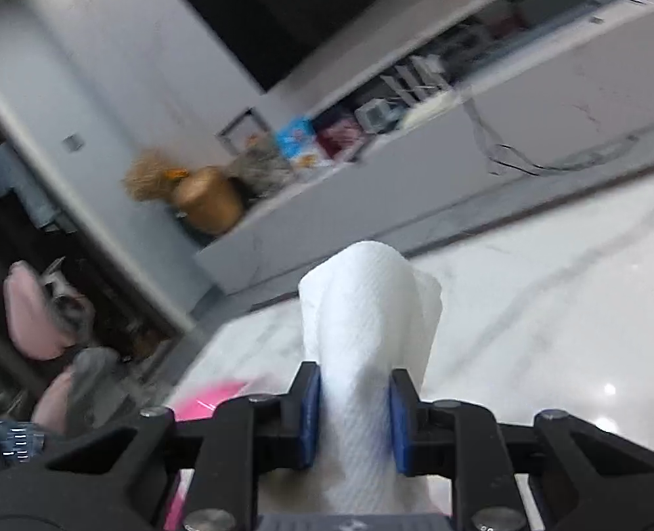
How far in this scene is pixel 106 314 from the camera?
2.770m

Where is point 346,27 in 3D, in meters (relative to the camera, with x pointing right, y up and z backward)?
(0.060, 0.841, -1.603)

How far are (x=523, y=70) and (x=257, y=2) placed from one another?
3.254ft

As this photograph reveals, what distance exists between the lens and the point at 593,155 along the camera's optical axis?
1.227 m

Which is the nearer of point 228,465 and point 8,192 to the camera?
point 228,465

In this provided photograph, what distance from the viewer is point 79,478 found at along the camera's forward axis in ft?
0.206

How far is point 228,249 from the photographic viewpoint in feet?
7.975

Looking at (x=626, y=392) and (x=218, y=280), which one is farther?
(x=218, y=280)

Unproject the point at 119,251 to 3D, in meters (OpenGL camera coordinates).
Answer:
(-1.162, 0.080, -2.584)

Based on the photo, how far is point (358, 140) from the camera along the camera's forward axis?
6.193ft

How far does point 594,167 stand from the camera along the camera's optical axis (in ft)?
3.907

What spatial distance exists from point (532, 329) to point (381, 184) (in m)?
1.411

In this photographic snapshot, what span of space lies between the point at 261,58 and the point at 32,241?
2035mm

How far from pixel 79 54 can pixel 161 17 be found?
31.49 inches

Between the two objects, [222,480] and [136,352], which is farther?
[136,352]

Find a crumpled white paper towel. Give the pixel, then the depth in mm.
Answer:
[364, 339], 129 mm

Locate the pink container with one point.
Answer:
(211, 398)

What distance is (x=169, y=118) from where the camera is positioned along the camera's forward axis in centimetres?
236.4

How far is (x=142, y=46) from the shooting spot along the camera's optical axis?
2108mm
